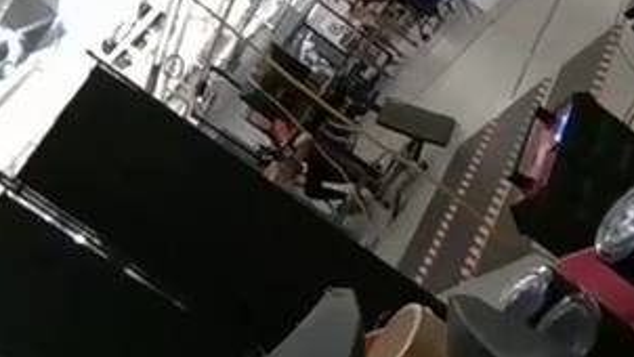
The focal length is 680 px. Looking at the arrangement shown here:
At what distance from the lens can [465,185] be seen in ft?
13.04

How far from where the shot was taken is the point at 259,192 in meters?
2.43

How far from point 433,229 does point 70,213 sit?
2.21m

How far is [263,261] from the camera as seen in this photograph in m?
2.40

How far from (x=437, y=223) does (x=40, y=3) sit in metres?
2.86

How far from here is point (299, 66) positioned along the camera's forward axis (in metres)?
5.26

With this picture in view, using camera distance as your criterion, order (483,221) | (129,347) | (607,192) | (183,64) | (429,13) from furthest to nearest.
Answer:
(429,13)
(183,64)
(483,221)
(129,347)
(607,192)

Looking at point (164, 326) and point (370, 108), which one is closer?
point (164, 326)

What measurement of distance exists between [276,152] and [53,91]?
1.55 m

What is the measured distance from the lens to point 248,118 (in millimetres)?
5035

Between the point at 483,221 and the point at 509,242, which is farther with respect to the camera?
the point at 483,221

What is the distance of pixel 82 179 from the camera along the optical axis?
2.39m

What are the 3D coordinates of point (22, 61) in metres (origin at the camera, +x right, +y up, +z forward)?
(-1.821, 0.716, 4.283)

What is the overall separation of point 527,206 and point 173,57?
3.51 m

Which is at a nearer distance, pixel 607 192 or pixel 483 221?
pixel 607 192

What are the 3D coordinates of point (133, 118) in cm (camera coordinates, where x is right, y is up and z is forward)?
(-64.9, 21.0, 244.4)

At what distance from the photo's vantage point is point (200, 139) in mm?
2444

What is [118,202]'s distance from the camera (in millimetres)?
2379

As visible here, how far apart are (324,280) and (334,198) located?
2605mm

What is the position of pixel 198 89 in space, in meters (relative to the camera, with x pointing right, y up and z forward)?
(-0.849, 0.637, 4.953)

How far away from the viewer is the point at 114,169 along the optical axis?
2.40 metres

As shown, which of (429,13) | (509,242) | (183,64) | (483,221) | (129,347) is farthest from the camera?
(429,13)

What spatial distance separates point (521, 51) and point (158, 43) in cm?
252.7
